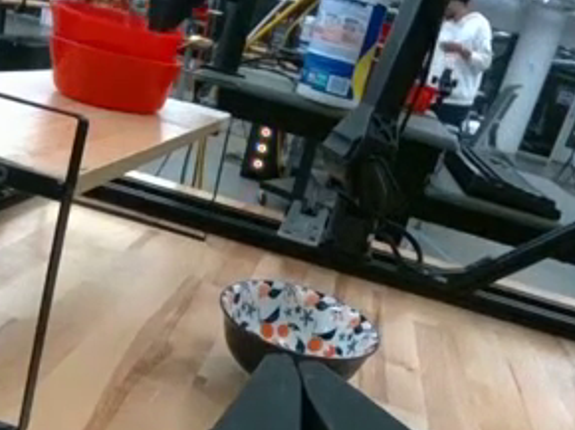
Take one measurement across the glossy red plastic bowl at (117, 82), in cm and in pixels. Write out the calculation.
Actual size ~ 13.1 cm
Edge pixels: (52, 64), (169, 92)
Size in the image = sqrt((169 - 52)**2 + (92 - 64)**2) = 120 px
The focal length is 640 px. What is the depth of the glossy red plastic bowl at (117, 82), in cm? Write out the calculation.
Distance = focal length * actual size / size in the image = 640 * 13.1 / 120 = 69.9 cm
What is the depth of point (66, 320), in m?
0.618
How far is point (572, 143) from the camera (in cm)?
449.3
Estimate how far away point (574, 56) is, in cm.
444.2
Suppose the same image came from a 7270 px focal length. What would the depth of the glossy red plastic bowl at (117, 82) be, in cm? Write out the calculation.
Distance = focal length * actual size / size in the image = 7270 * 13.1 / 120 = 793.6 cm
